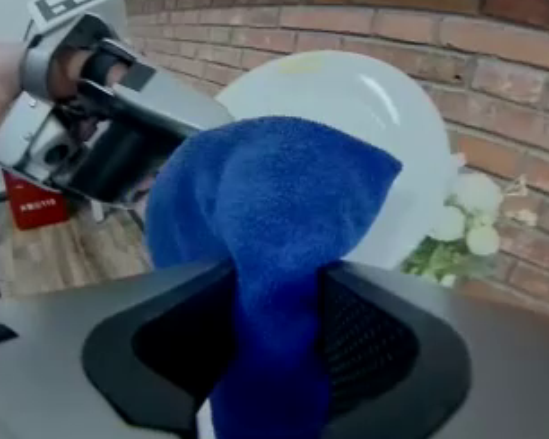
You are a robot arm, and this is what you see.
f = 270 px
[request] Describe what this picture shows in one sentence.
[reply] A gripper holds a blue cloth in front of a white plate, with another robotic gripper at the upper left, pale flowers to the right and a brick-patterned surface behind.
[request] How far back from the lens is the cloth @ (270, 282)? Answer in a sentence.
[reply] It's about 3.8 in away.
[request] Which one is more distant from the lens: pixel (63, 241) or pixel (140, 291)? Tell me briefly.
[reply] Probably pixel (63, 241).
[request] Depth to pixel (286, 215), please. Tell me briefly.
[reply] Roughly 3.9 in from the viewpoint.
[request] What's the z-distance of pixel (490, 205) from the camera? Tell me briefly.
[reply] Roughly 10.7 in.
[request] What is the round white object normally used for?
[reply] Serving or holding food
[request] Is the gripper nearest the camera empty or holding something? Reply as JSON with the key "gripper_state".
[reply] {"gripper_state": "holding something"}
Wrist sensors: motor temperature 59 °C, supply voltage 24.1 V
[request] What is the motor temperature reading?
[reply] 59 °C
